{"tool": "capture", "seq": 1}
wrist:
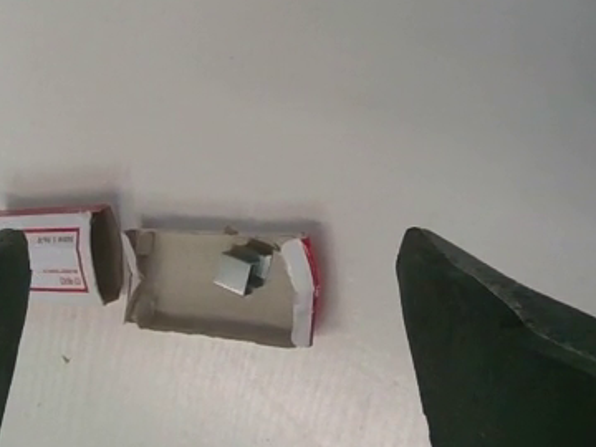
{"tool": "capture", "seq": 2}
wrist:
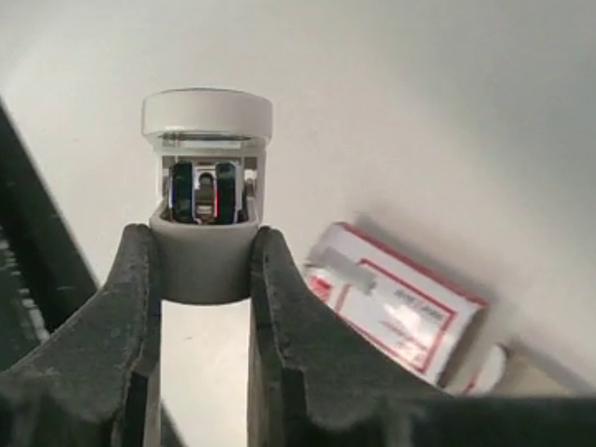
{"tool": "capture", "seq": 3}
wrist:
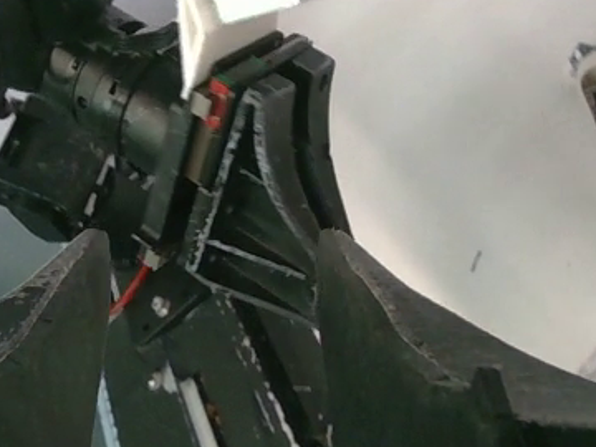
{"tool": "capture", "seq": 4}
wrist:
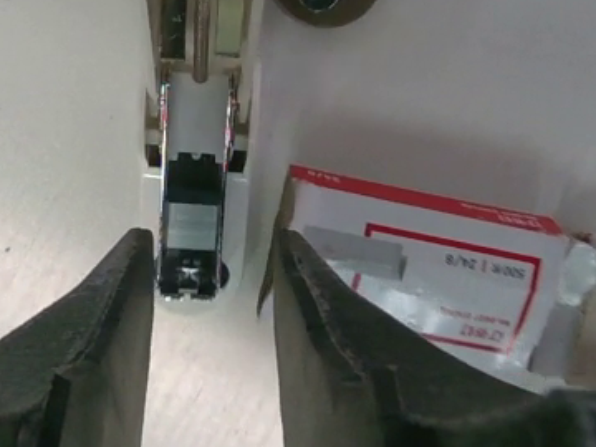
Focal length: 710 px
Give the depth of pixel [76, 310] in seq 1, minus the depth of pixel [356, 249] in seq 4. 0.126 m.
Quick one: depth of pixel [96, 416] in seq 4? Roughly 0.075 m.
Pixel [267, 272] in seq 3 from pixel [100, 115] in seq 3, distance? Roughly 0.098 m.
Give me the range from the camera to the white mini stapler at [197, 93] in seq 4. Roughly 0.156 m.
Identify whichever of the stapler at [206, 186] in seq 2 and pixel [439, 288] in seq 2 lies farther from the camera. Pixel [439, 288] in seq 2.
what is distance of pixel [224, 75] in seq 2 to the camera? Roughly 0.361 m.
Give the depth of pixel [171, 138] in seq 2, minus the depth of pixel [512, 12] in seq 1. -0.077 m.
